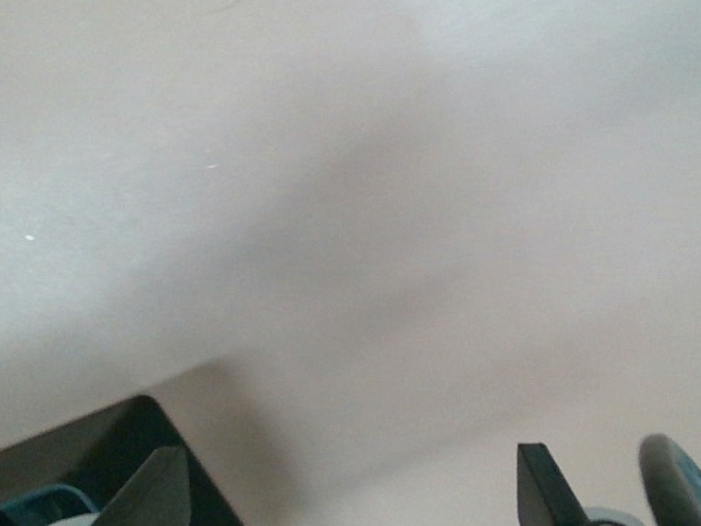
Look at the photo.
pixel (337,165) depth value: 339 millimeters
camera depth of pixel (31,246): 386 millimeters
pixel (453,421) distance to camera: 397 millimeters
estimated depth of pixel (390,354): 383 millimeters
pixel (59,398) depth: 432 millimeters
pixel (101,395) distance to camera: 426 millimeters
